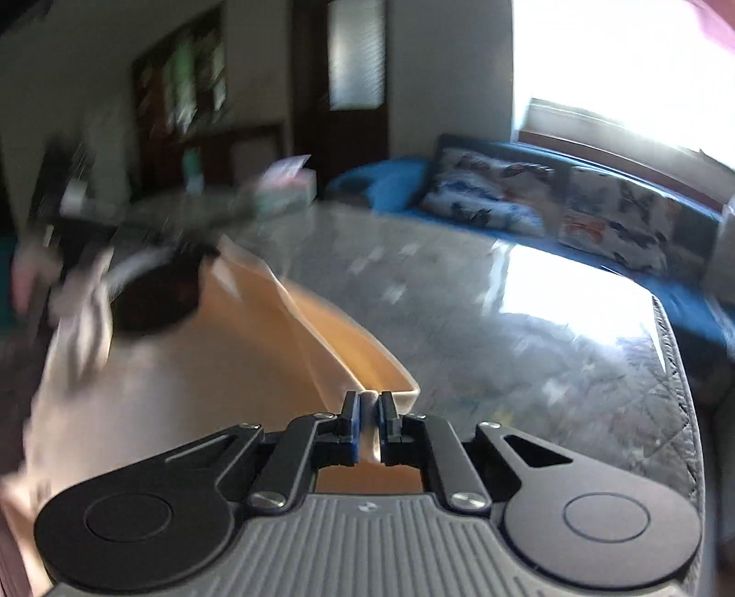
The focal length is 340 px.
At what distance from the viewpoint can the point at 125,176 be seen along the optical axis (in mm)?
3252

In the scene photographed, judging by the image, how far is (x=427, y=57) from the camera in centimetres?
158.3

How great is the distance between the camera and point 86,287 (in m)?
0.23

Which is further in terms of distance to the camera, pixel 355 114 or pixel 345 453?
pixel 355 114

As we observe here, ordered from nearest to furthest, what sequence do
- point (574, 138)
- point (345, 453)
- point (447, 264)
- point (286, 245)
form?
point (345, 453) < point (447, 264) < point (286, 245) < point (574, 138)

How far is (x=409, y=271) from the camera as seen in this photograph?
1.356ft

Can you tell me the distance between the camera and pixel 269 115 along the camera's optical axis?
7.657 feet

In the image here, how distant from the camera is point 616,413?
0.22 m

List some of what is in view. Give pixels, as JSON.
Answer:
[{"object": "garment", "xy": [257, 329]}]

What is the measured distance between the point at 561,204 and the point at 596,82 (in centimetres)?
133.4

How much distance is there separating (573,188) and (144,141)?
15.722 feet

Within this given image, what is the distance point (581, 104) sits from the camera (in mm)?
1777

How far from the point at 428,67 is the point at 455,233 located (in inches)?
69.70

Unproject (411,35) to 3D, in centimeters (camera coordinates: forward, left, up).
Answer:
(153.5, -26.6, 172.1)

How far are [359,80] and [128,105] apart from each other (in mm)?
3347

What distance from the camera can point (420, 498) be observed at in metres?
0.06

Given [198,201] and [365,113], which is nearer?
[198,201]

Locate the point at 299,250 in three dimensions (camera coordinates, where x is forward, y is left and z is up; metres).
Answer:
(0.470, 0.097, 0.094)
